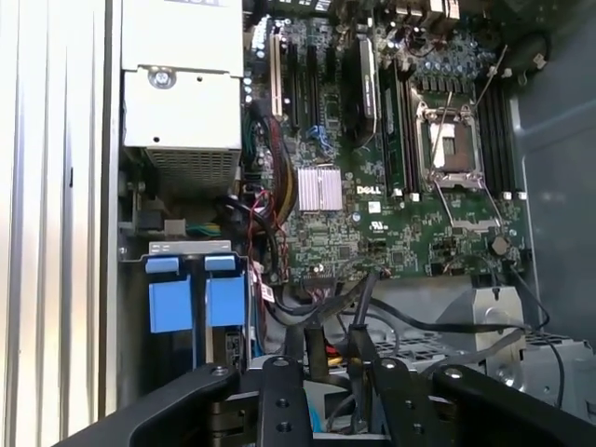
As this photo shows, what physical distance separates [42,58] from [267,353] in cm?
35.3

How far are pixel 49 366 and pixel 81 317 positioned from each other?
1.84 inches

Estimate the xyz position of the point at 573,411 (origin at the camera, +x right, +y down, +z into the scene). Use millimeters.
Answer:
(235, 156, 310)

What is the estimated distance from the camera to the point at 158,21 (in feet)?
0.67

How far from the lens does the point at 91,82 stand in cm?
35.7

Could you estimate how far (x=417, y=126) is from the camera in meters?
0.40

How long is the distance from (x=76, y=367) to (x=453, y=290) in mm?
380

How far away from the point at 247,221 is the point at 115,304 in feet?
0.44

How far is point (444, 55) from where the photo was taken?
0.42 metres

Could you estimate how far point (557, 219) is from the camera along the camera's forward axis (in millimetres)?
393

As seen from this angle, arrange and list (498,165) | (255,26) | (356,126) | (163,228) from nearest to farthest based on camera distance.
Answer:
(163,228) → (356,126) → (255,26) → (498,165)

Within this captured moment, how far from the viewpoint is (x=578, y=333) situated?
37.2 centimetres

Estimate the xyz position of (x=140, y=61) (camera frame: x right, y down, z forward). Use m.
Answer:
(-0.086, -0.091, 0.199)

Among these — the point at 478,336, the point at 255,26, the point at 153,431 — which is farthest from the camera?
the point at 255,26

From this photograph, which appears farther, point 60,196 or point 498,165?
point 498,165

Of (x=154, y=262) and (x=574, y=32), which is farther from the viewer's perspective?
(x=574, y=32)

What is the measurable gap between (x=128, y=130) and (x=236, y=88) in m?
0.06

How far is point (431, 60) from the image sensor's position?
0.41 meters

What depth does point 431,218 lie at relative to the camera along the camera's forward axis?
0.40 metres

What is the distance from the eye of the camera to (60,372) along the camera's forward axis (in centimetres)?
31.9

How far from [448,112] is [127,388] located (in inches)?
15.86

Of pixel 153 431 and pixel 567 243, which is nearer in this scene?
pixel 153 431

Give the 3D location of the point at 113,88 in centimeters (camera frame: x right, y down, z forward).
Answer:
(-9.7, -7.4, 19.2)
